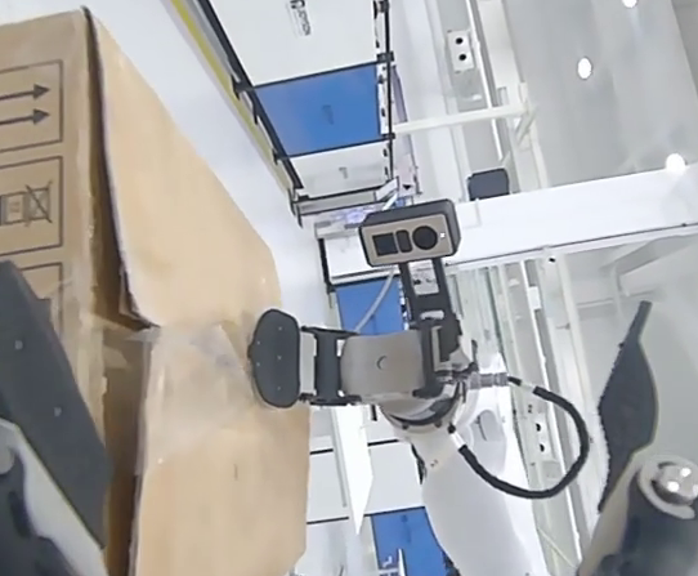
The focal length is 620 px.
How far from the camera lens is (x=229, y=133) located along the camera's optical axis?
3666 mm

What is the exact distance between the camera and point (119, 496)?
0.19m

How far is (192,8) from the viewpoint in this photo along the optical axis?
10.413ft

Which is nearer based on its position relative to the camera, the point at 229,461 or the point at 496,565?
the point at 229,461

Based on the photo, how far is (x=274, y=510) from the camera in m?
0.38

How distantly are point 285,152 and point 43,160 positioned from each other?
4682mm

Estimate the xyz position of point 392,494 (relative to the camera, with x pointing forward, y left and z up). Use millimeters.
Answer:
(3194, -226, -1065)

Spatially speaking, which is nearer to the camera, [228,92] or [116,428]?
[116,428]

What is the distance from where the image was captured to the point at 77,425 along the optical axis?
98 millimetres

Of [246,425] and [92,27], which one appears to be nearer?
[92,27]

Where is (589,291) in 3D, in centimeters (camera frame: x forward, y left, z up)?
(664.6, -257.5, -4.2)

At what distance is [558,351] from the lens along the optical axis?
666.7 cm

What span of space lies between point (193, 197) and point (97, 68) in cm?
9.5

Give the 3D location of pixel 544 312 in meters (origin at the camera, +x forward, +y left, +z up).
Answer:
(6.806, -2.142, -0.268)

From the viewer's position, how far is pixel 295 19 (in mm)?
3378

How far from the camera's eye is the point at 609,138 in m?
6.41

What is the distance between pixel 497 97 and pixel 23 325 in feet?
23.95

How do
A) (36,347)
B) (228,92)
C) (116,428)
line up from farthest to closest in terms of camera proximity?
(228,92) > (116,428) > (36,347)

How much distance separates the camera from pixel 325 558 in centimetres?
448.5

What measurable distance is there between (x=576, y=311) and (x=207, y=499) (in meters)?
6.83

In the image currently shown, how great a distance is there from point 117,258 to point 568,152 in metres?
6.95

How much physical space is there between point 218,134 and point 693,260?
431.2 centimetres

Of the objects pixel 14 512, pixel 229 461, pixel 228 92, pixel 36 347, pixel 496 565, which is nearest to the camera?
pixel 14 512
